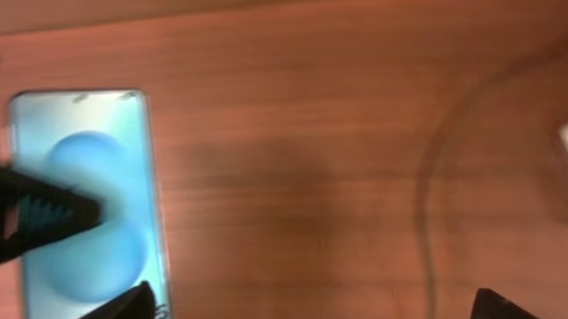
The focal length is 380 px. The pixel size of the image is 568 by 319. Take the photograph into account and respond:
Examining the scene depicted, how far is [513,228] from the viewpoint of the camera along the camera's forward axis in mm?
336

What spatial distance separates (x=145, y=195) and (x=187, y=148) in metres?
0.216

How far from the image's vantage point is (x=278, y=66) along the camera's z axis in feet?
1.463

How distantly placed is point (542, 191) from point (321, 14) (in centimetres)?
30.9

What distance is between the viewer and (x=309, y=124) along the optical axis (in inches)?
16.25

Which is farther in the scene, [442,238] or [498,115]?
[498,115]

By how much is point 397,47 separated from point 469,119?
11.5 cm

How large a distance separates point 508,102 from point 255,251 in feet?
0.981

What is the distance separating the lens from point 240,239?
38.4 cm

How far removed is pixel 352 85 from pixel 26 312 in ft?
1.115

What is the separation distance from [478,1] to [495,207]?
0.242m

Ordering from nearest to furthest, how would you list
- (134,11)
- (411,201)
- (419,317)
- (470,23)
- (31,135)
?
1. (31,135)
2. (419,317)
3. (411,201)
4. (470,23)
5. (134,11)

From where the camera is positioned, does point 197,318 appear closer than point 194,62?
Yes

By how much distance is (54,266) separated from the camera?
206 mm

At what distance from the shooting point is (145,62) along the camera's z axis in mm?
485

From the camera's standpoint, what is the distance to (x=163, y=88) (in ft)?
1.530

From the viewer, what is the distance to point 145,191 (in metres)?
0.220

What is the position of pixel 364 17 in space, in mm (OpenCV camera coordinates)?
(95, -168, 448)

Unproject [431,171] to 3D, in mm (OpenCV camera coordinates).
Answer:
(147, 12, 370)

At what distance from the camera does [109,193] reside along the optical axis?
21.7 centimetres

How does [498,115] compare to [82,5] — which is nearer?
[498,115]

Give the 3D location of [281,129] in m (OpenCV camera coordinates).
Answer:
(-0.002, -0.032, 0.417)

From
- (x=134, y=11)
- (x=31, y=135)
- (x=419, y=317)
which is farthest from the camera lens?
(x=134, y=11)
